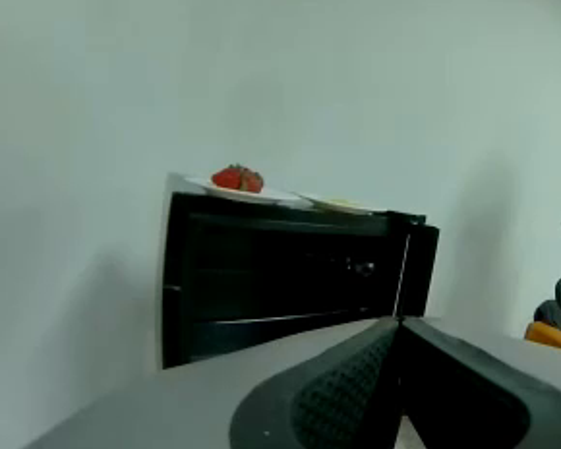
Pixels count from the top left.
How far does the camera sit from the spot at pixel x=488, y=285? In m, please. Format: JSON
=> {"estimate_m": 1.156}
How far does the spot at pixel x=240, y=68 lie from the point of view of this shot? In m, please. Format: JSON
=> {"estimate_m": 1.043}
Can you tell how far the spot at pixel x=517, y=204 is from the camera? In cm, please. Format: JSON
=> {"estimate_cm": 106.4}
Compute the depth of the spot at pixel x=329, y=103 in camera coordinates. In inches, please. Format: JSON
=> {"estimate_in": 41.3}
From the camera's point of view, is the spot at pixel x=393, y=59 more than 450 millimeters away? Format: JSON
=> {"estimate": true}
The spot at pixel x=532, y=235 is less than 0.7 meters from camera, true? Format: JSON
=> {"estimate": false}
